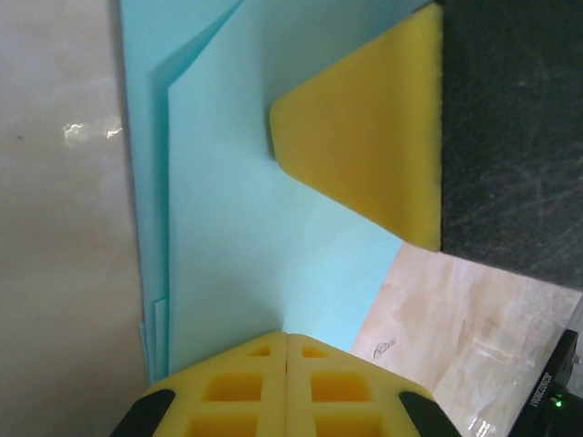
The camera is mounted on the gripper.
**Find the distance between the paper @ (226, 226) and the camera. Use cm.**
I'd estimate 7.6 centimetres.

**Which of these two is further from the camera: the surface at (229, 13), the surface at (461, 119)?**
The more distant is the surface at (229, 13).

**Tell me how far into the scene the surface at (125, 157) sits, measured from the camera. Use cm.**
6.1 centimetres, roughly.

